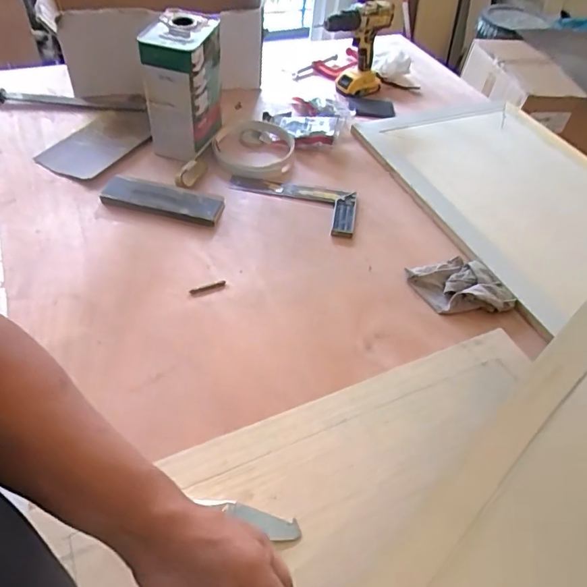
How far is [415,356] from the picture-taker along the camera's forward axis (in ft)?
2.274

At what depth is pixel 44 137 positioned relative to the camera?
1038 millimetres

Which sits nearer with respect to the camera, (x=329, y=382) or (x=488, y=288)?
(x=329, y=382)

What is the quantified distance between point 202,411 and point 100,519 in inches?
12.11

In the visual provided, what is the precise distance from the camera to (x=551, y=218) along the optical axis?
3.382 feet

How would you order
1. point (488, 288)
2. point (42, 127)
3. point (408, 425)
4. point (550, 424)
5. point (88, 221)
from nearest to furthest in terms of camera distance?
point (550, 424), point (408, 425), point (488, 288), point (88, 221), point (42, 127)

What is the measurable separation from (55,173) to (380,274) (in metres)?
0.659

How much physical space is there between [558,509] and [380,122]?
89.3cm

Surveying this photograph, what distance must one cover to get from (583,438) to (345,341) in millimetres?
328

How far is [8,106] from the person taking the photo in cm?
106.0

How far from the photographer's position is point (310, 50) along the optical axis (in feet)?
6.777

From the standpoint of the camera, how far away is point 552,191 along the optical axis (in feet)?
3.422

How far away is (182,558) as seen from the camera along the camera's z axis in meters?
0.337

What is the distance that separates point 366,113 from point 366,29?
0.635ft

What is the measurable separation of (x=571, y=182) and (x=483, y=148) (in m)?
0.201

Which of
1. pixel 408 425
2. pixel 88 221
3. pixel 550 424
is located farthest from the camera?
pixel 88 221

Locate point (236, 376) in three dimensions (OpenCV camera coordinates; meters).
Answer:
(-0.083, 0.120, 0.694)

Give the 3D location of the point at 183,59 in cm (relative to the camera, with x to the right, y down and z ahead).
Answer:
(-19.2, -41.1, 83.9)

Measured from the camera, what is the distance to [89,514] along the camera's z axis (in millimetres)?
346

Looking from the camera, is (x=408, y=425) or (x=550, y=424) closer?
(x=550, y=424)

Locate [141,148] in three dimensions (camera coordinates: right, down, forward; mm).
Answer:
(-319, -304, 1005)

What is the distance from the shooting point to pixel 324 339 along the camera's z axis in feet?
2.420
